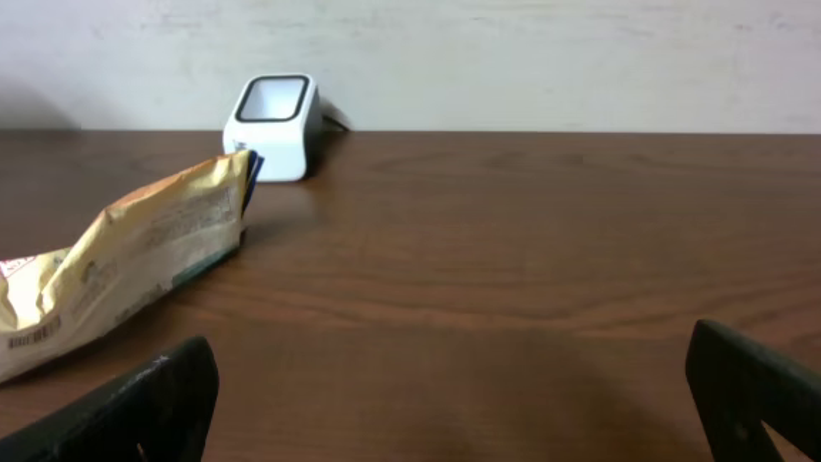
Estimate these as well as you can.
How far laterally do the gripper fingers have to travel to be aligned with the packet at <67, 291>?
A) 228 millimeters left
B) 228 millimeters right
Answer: A) 228 millimeters left
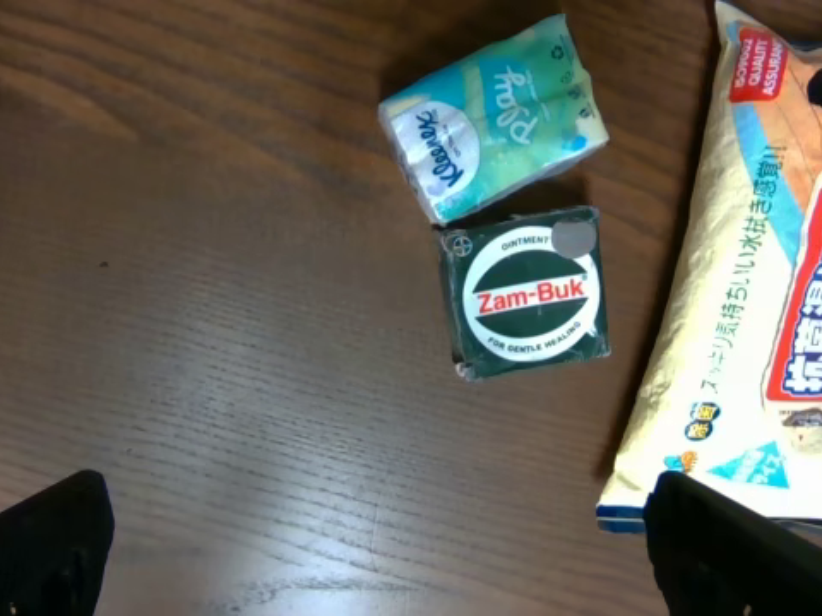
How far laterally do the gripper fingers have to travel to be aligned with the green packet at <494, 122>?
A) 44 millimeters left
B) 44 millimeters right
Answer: B) 44 millimeters right
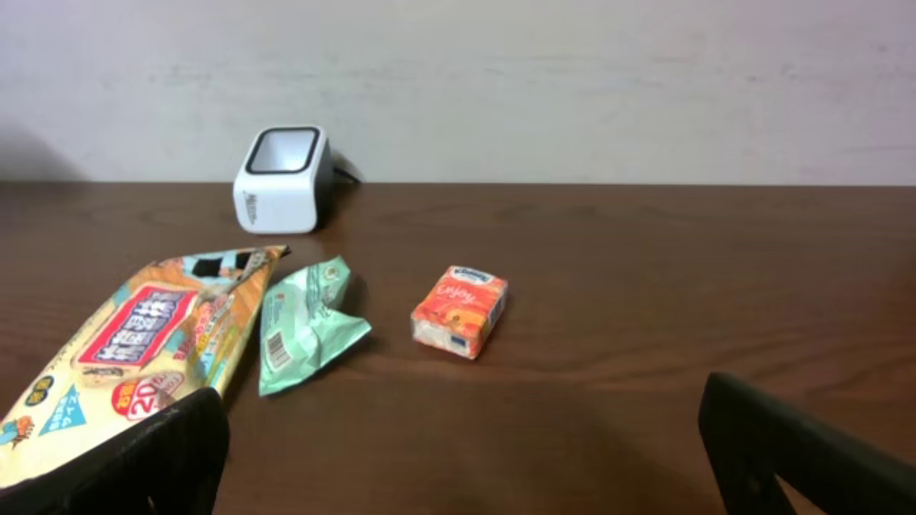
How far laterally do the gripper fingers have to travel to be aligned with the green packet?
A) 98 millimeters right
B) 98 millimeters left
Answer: B) 98 millimeters left
